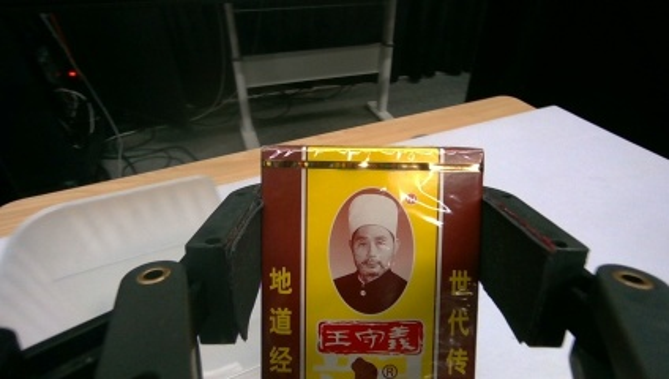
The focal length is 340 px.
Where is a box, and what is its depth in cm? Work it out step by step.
Pixel: (373, 209)
Edges: (262, 262), (477, 262)
Size in the image = 477 - 262 = 215 px
True size: about 5.2 cm
Distance from the camera = focal length * true size / size in the image = 340 * 5.2 / 215 = 8.2 cm
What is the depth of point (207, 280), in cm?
6.5
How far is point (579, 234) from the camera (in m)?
0.344
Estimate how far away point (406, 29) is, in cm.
200.3
